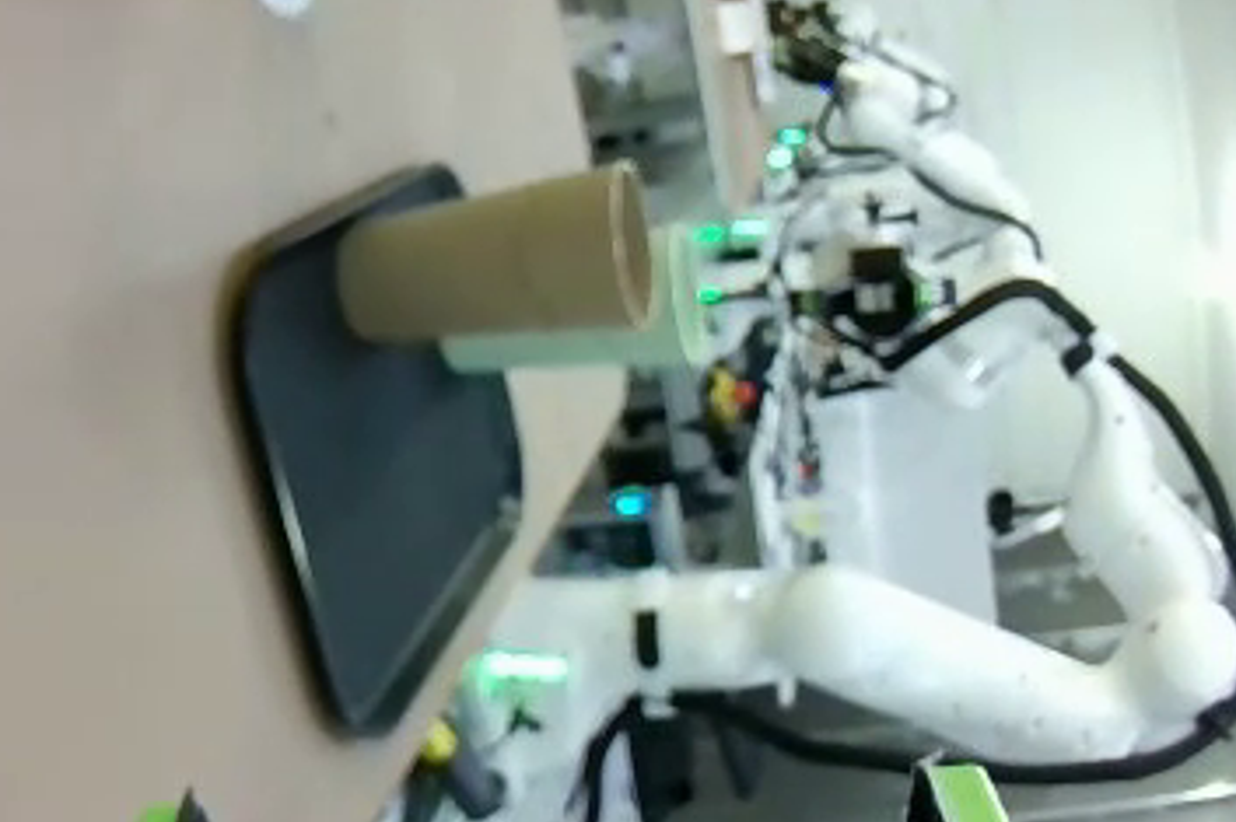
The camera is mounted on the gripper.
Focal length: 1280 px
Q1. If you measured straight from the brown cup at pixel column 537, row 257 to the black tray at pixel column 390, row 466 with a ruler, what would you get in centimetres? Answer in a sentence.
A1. The vector from the brown cup at pixel column 537, row 257 to the black tray at pixel column 390, row 466 has a length of 16.5cm.

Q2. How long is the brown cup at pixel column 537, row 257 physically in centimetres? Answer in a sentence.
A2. Along its longest axis, the brown cup at pixel column 537, row 257 measures 16.6cm.

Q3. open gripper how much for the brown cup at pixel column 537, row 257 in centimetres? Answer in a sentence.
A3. The brown cup at pixel column 537, row 257 has a width of 6.9cm.

